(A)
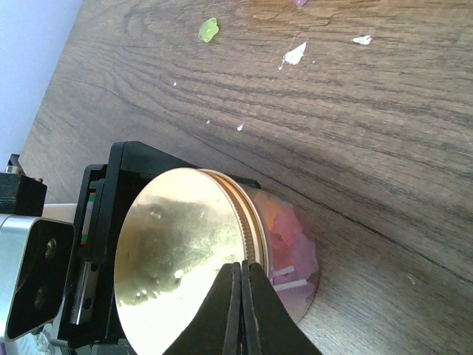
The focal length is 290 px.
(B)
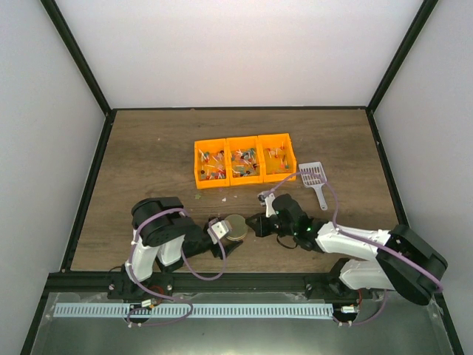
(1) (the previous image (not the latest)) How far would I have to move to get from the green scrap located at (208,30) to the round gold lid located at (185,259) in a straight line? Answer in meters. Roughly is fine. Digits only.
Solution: 0.20
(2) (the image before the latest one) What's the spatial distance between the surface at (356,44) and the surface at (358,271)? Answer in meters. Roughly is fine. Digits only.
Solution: 0.12
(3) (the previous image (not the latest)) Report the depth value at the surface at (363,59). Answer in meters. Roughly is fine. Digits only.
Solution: 0.16
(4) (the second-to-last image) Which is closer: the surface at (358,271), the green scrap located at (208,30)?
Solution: surface at (358,271)
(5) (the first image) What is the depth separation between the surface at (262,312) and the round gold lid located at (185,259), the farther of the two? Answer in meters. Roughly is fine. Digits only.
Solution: 0.07
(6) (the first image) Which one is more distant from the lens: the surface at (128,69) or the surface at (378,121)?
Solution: surface at (128,69)
